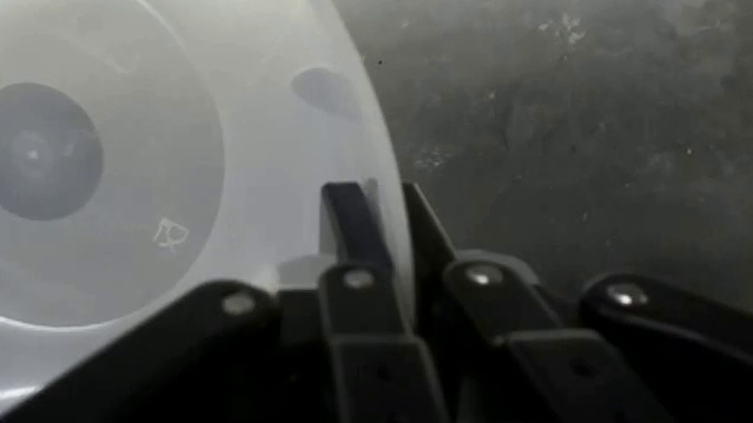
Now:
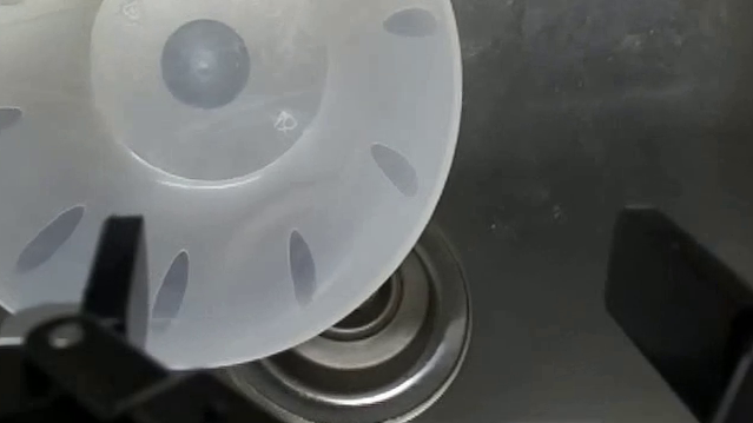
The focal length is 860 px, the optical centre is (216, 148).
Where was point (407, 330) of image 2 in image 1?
out of view
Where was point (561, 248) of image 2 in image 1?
out of view
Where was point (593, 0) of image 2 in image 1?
[609, 102]
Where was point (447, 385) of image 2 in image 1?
out of view
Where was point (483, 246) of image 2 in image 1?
out of view
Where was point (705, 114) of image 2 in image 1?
out of view
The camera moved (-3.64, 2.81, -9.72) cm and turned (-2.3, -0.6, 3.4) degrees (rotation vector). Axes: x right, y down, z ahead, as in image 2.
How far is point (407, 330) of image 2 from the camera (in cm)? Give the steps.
In image 1: out of view, so can't triangulate
Estimated depth ~ 36.0 cm
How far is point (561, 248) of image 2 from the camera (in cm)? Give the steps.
In image 1: out of view, so can't triangulate
Estimated depth ~ 34.1 cm
